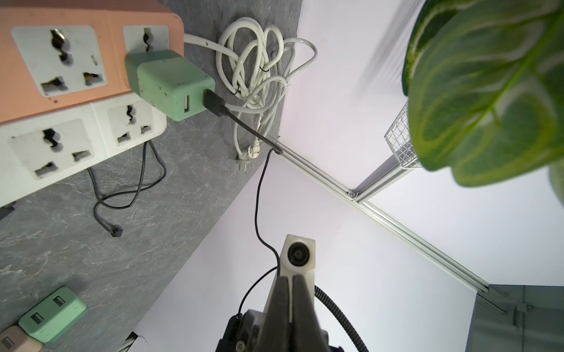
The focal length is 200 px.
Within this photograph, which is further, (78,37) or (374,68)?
(374,68)

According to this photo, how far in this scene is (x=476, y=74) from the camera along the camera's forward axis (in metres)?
0.065

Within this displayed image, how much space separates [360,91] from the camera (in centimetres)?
48.2

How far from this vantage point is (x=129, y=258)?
317 millimetres

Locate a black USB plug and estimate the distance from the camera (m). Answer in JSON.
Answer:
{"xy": [213, 102], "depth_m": 0.151}

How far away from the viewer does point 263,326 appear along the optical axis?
0.213 ft

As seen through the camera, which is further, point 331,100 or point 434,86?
point 331,100

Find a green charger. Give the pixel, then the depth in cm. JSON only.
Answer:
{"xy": [171, 82], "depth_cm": 13.2}

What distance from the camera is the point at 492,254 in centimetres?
62.0

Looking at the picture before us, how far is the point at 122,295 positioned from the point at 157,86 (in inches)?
16.18

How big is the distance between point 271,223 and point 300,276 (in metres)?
0.666

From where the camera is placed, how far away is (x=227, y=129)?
1.227 feet

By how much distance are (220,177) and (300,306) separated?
0.423m

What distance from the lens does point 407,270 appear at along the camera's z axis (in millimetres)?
747

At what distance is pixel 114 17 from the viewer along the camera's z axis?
0.118 meters

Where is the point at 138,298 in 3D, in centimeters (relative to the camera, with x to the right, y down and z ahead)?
(-31.5, 25.2, 42.5)

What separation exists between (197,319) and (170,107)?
0.686 m

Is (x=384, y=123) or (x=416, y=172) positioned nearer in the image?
(x=384, y=123)

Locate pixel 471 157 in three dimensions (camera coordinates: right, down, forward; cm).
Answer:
(6.1, -0.5, 6.4)
